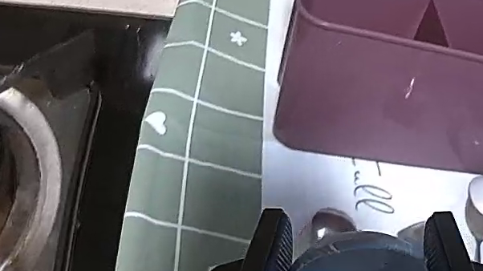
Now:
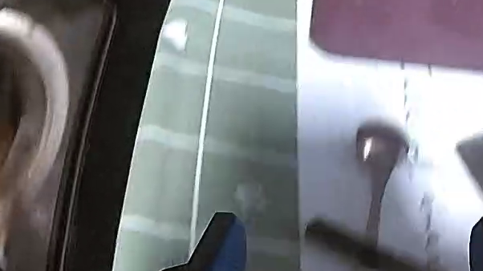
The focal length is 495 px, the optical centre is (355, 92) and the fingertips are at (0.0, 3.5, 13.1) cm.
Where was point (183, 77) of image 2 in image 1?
[163, 162]
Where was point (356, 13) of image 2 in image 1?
[316, 105]
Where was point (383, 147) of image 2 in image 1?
[334, 232]
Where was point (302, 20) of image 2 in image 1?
[268, 110]
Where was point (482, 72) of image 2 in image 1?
[424, 167]
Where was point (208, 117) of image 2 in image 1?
[185, 202]
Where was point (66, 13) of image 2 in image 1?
[58, 95]
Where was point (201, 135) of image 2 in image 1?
[179, 218]
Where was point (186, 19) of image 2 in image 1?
[166, 108]
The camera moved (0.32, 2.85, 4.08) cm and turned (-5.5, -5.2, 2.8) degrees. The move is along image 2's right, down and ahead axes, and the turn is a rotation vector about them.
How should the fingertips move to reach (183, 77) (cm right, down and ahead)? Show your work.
Match in image 1: (163, 162)
Lens distortion: too large to triangulate
Depth by eye ≈ 24.8 cm
Right of the camera ≈ -9.0 cm
Down from the camera ≈ -0.8 cm
From the fingertips = (right, down, depth) − fingertips = (-9.0, -0.8, 24.8) − (0.0, 3.5, 13.1) = (-9.0, -4.3, 11.7) cm
If I closed now, would that point be between the fingertips? no
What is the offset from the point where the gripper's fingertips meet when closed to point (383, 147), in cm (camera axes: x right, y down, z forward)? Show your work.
Match in image 1: (334, 232)
Lens distortion: too large to triangulate
Depth by eye ≈ 26.1 cm
Right of the camera = (x − centre x) × depth ÷ focal length = (383 − 355) × 26.1 ÷ 495 = 1.5 cm
Down from the camera = (y − centre y) × depth ÷ focal length = (147 − 92) × 26.1 ÷ 495 = 2.9 cm
From the fingertips = (right, down, depth) − fingertips = (1.5, 2.9, 26.1) − (0.0, 3.5, 13.1) = (1.5, -0.6, 13.0) cm
If I closed now, would that point be between the fingertips? no
